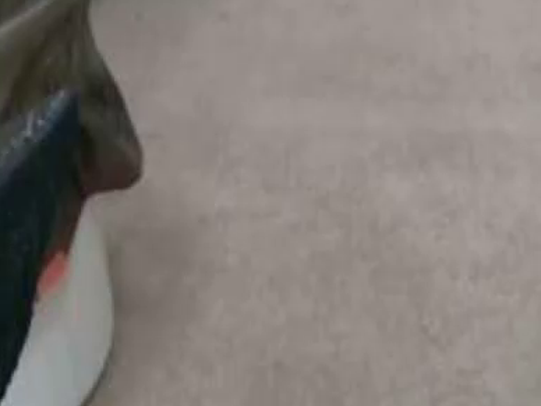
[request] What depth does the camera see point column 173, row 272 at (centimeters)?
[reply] 61.5 cm or so.
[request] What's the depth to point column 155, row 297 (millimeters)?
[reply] I'd estimate 595 mm.
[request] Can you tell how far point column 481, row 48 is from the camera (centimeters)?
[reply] Its depth is about 83.7 cm.
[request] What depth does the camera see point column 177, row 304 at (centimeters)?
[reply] 58.5 cm, roughly.
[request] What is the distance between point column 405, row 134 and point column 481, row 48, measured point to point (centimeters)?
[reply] Around 18.5 cm, point to point.
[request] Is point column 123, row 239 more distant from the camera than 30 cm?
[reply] Yep.
